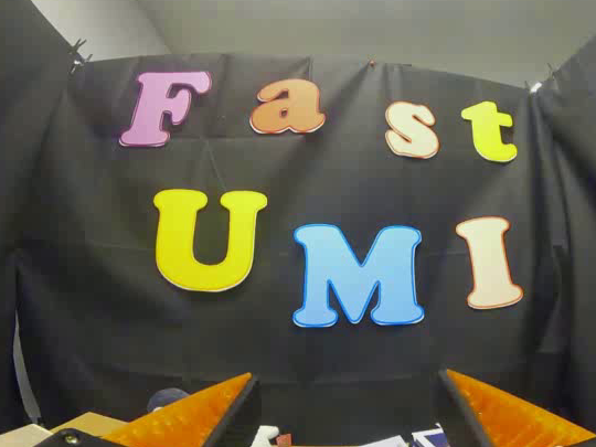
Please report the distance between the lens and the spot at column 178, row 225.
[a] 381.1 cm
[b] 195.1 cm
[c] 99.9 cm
[c] 99.9 cm
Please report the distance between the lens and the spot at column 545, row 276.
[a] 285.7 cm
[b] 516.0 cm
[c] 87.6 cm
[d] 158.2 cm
[c] 87.6 cm
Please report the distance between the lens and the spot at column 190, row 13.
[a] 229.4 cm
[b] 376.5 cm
[a] 229.4 cm
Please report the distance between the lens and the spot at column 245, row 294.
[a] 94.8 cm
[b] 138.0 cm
[a] 94.8 cm
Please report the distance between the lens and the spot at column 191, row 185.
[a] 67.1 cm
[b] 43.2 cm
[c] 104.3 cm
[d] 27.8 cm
[c] 104.3 cm
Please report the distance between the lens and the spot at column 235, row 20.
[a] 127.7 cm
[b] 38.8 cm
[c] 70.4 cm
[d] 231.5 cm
[d] 231.5 cm
